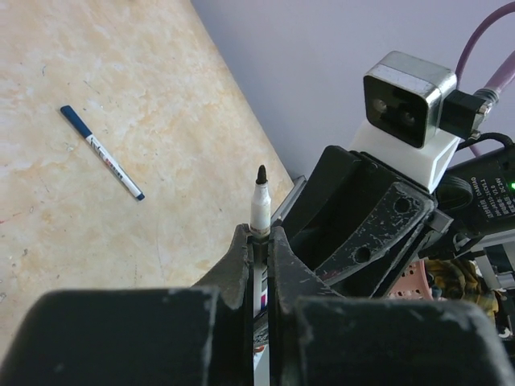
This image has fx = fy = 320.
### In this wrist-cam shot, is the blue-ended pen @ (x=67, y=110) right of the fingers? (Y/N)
N

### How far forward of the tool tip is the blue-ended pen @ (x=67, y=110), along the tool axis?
The blue-ended pen @ (x=67, y=110): 23cm.

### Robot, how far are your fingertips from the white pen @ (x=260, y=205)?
Around 3cm to the white pen @ (x=260, y=205).

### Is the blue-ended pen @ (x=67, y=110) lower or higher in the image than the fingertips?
The blue-ended pen @ (x=67, y=110) is higher in the image.

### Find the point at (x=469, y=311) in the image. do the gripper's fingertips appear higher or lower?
In the image, the gripper's fingertips appear higher than the point at (x=469, y=311).

